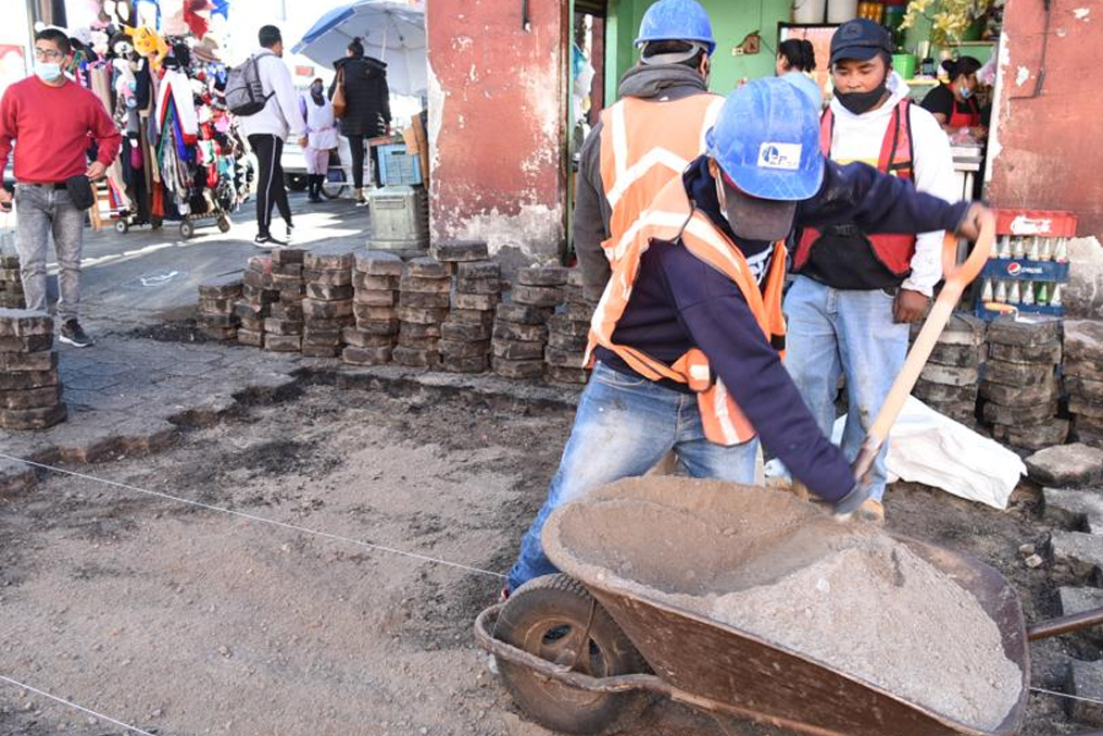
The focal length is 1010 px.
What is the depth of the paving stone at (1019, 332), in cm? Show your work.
Opposite edges: (986, 330), (1062, 331)
True size ≈ 39.6 cm
Apparent size = √((1062 - 986)² + (331 - 330)²) = 76 px
Distance from the camera = focal length × true size / apparent size = 1010 × 39.6 / 76 = 526.3 cm
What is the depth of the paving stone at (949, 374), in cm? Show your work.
Opposite edges: (921, 373), (978, 379)
True size ≈ 30.3 cm
Apparent size = √((978 - 921)² + (379 - 373)²) = 57 px
Distance from the camera = focal length × true size / apparent size = 1010 × 30.3 / 57 = 536.9 cm
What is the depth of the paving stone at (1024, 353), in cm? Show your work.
Opposite edges: (986, 353), (1061, 353)
True size ≈ 39.0 cm
Apparent size = 1061 - 986 = 75 px
Distance from the camera = focal length × true size / apparent size = 1010 × 39.0 / 75 = 525.2 cm
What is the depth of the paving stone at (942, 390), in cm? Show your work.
Opposite edges: (914, 391), (976, 396)
True size ≈ 33.1 cm
Apparent size = √((976 - 914)² + (396 - 391)²) = 62 px
Distance from the camera = focal length × true size / apparent size = 1010 × 33.1 / 62 = 539.2 cm
